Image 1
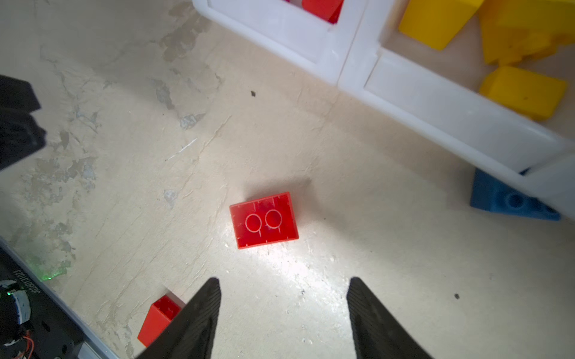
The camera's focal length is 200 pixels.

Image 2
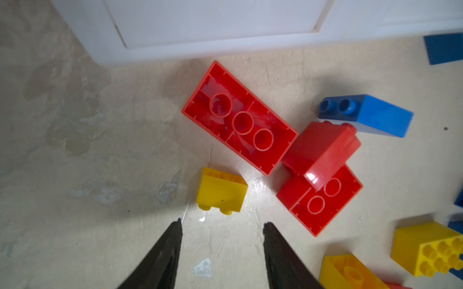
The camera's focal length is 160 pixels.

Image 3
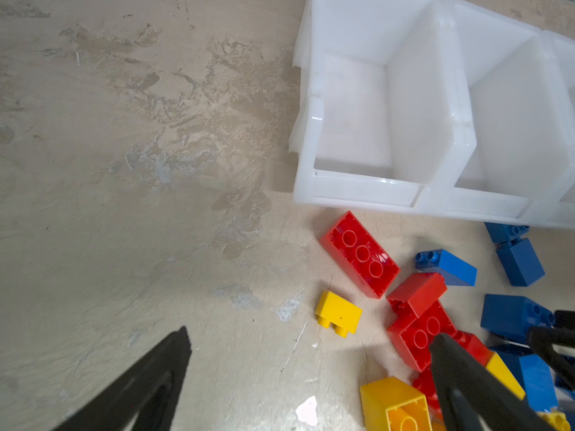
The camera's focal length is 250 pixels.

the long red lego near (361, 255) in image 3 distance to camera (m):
0.22
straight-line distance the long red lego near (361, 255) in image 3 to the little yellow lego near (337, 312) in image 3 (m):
0.05
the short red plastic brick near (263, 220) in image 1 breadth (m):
0.03
